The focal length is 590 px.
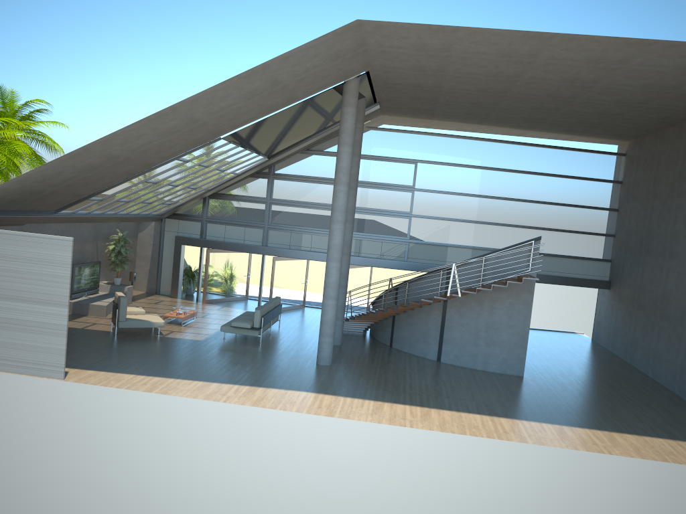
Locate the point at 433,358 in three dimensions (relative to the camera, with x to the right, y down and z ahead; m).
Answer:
(2.44, 2.75, 16.09)

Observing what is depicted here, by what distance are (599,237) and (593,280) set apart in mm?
1571

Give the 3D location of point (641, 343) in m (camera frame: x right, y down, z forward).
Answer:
(8.83, 2.55, 17.57)

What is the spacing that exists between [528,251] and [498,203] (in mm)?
5656

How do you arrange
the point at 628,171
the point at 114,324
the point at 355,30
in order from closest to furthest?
the point at 355,30 < the point at 114,324 < the point at 628,171

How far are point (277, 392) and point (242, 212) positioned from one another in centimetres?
1037

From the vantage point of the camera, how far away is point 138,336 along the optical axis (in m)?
15.5

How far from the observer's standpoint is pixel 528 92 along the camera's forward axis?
47.9 feet

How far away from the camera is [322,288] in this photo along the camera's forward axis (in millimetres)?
28442

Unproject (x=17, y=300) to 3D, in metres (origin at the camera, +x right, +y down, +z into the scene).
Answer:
(-6.27, 0.85, 11.45)

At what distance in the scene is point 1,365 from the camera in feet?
38.0

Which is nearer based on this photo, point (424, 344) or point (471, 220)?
point (424, 344)

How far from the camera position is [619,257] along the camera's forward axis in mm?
20104

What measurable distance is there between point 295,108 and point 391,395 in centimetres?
714

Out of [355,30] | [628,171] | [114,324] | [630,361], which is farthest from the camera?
[628,171]

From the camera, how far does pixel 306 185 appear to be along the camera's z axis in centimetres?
2064

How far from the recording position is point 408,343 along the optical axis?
16646 mm

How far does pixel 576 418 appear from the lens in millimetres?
12250

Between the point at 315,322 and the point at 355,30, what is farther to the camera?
the point at 315,322

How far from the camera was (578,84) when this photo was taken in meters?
13.4

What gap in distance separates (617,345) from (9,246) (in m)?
17.6

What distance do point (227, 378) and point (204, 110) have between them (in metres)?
5.58

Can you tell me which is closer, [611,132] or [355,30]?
[355,30]
